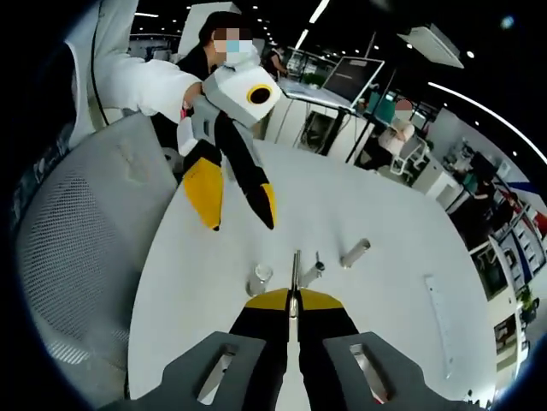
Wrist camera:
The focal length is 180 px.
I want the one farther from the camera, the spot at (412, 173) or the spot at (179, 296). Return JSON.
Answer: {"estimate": "spot at (412, 173)"}
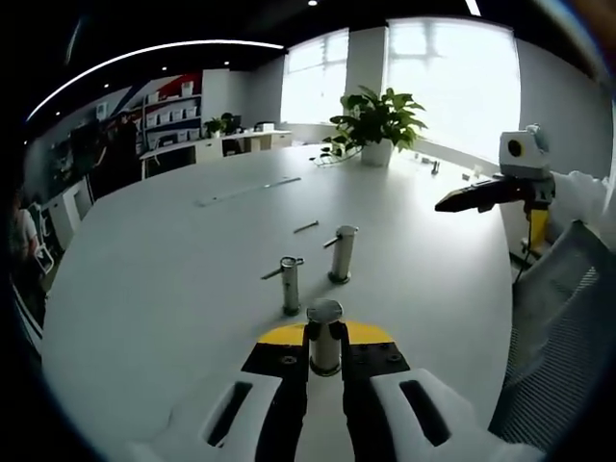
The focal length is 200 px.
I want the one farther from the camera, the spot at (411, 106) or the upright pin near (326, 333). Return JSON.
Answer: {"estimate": "spot at (411, 106)"}
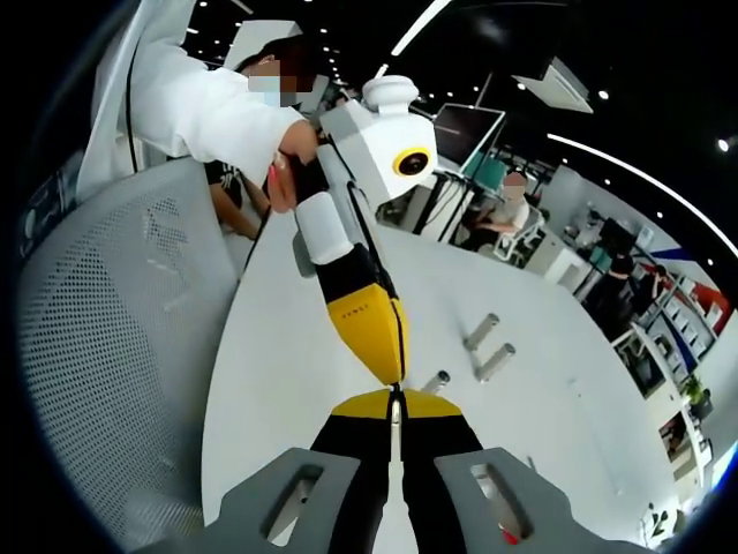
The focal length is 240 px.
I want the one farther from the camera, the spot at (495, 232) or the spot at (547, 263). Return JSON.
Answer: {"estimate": "spot at (547, 263)"}
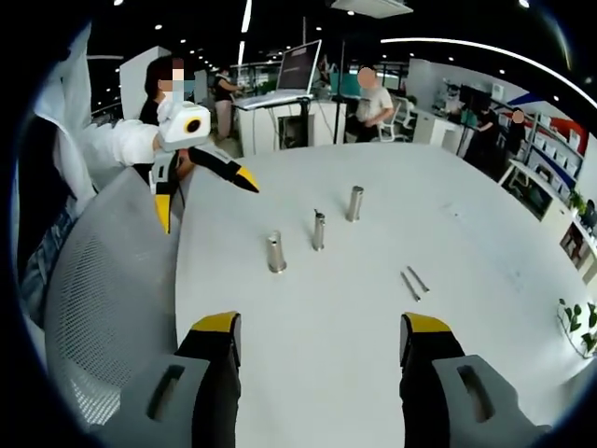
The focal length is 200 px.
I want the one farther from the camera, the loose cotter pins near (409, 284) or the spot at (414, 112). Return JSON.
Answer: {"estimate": "spot at (414, 112)"}
